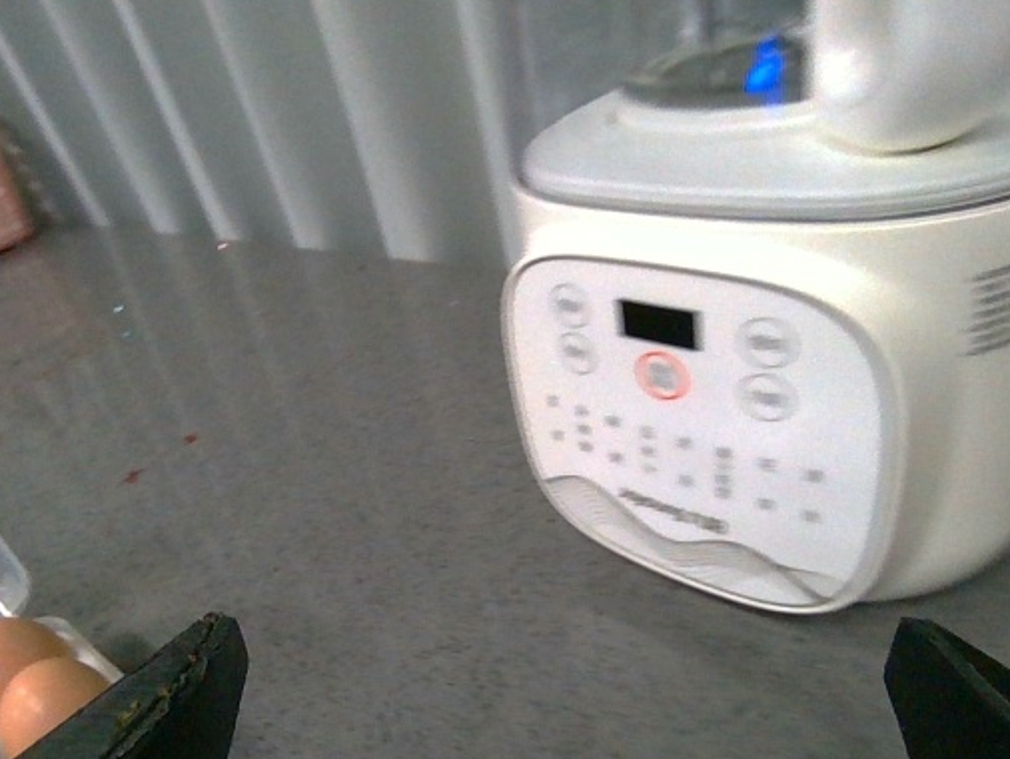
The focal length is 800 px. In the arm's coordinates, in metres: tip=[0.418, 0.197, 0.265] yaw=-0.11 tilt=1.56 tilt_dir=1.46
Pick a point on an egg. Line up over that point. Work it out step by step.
Egg: at (0, 646)
Where the gripper would land: below the image
Error right in the image ≈ -0.225 m
Error up in the image ≈ 0.155 m
Image right, in the arm's axes = (cos(yaw), sin(yaw)) = (cos(-0.11), sin(-0.11)) = (0.994, -0.110)
Image up, in the arm's axes = (-sin(yaw), cos(yaw)) = (0.110, 0.994)
Move = error right * image right + error up * image up = -0.225 * (0.994, -0.110) + 0.155 * (0.110, 0.994) = (-0.207, 0.179) m
Target = tip + move = (0.418, 0.197) + (-0.207, 0.179) = (0.211, 0.376) m
Distance to move = sqrt((-0.207)^2 + 0.179^2) = 0.274 m
Already lined up (within 0.02 m)? 0.274 >= 0.02, so no
